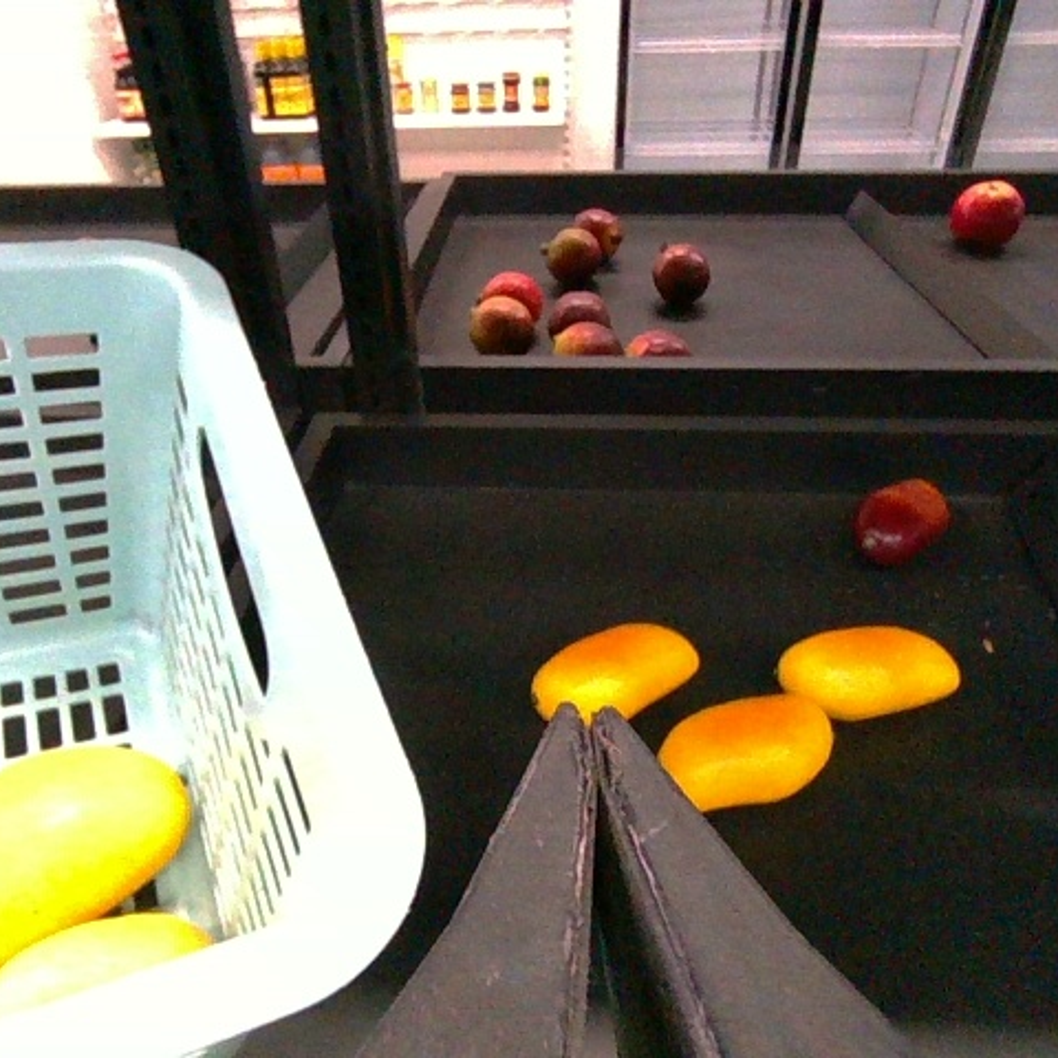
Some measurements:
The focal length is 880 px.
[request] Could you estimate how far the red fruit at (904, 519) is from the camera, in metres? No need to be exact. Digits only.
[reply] 0.74
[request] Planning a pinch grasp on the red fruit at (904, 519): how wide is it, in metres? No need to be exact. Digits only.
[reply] 0.06
